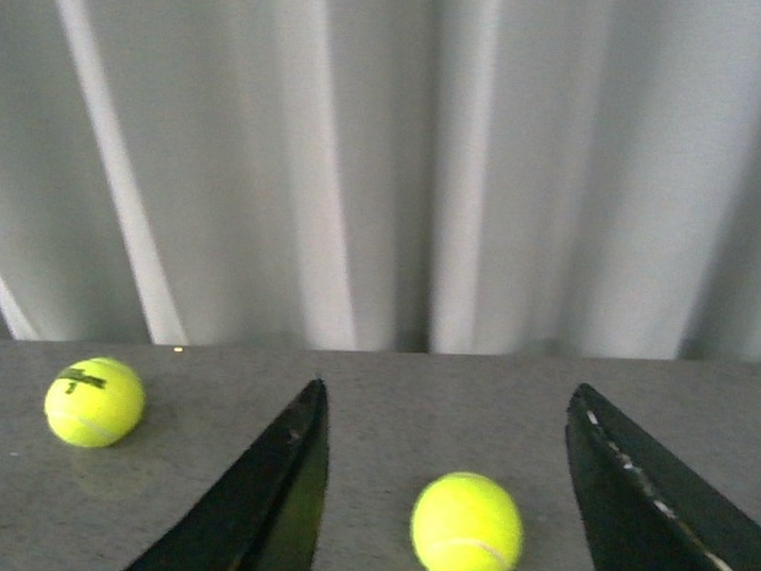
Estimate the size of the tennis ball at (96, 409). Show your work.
Actual span ~ 6.9 cm
Edges: (81, 361), (108, 445)
Span in the image = sqrt((108 - 81)**2 + (445 - 361)**2) = 88 px
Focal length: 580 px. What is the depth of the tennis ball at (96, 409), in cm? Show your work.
Depth = focal length * actual span / span in the image = 580 * 6.9 / 88 = 45.5 cm
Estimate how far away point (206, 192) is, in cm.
50.1
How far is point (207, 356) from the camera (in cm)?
57.0
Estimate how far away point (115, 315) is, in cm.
60.0
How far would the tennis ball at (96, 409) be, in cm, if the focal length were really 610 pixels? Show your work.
Depth = focal length * actual span / span in the image = 610 * 6.9 / 88 = 47.8 cm
